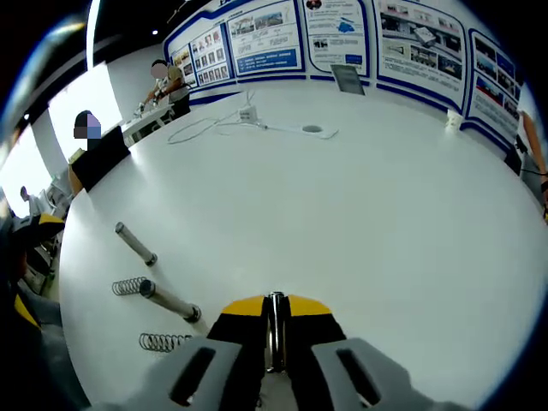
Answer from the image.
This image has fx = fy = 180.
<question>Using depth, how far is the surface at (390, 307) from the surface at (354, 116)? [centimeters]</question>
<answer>45.2 cm</answer>
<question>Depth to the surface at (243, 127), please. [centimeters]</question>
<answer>39.3 cm</answer>
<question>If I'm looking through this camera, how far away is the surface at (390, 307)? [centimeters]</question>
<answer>10.4 cm</answer>
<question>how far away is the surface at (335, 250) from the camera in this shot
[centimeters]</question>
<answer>14.7 cm</answer>
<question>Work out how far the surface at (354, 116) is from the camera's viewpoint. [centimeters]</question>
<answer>39.7 cm</answer>
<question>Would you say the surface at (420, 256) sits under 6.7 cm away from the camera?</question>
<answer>No</answer>
